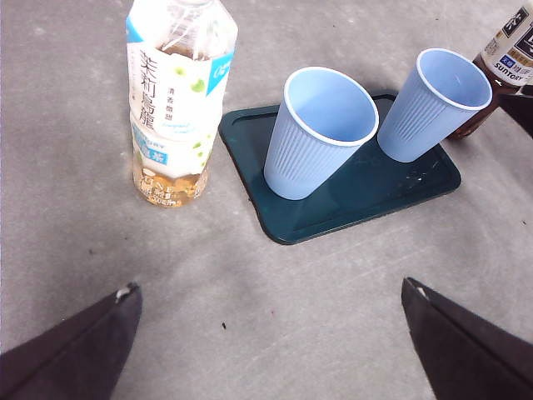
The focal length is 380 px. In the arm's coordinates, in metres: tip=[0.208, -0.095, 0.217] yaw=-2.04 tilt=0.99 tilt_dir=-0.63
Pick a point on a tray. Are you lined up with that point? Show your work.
Tray: at (366, 201)
Where the gripper would land if lowered vertically: (212, 391)
Error right in the picture ≈ 0.149 m
Error up in the picture ≈ 0.188 m
Picture right, in the arm's axes = (cos(yaw), sin(yaw)) = (cos(-2.04), sin(-2.04)) = (-0.452, -0.892)
Picture up, in the arm's axes = (-sin(yaw), cos(yaw)) = (0.892, -0.452)
Move = error right × picture right + error up × picture up = 0.149 × (-0.452, -0.892) + 0.188 × (0.892, -0.452) = (0.100, -0.218) m
Target = tip + move = (0.208, -0.095) + (0.100, -0.218) = (0.308, -0.313) m
Length of the move = √(0.100² + (-0.218)²) = 0.240 m
Lined up (within 0.02 m)? 0.240 ≥ 0.02, so no
